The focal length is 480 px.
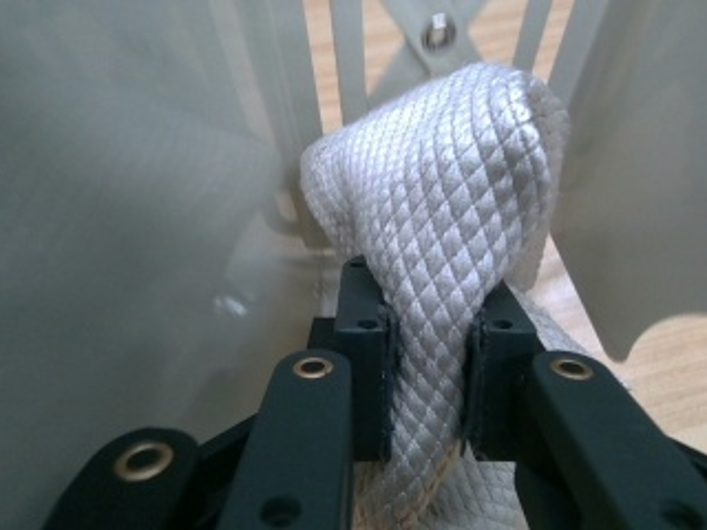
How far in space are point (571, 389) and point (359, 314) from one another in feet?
0.11

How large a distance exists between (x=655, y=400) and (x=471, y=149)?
0.475 feet

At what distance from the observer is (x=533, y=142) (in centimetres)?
7.8

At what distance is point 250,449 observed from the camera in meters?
0.06

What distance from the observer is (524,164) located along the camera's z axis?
7.9 cm

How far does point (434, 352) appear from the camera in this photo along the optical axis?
8.3 centimetres

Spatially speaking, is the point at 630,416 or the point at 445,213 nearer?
the point at 630,416

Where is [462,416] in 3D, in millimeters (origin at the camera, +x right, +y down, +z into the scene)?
(19, 27, 84)

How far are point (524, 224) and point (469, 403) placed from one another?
0.03m

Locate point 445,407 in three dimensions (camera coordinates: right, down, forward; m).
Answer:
(0.016, 0.025, 0.083)

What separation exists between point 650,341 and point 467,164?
14.7 centimetres

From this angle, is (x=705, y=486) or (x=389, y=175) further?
(x=389, y=175)

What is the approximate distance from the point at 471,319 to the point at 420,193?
2.4 cm

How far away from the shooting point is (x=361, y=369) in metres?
0.08

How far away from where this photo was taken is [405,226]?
0.09 meters

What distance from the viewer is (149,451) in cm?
6.1

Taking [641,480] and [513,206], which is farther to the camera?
[513,206]

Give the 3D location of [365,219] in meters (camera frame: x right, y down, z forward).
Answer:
(0.002, -0.009, 0.093)

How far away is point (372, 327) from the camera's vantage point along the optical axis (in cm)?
8.0

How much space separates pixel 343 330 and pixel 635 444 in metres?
0.04

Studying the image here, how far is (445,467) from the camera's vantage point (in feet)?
0.28
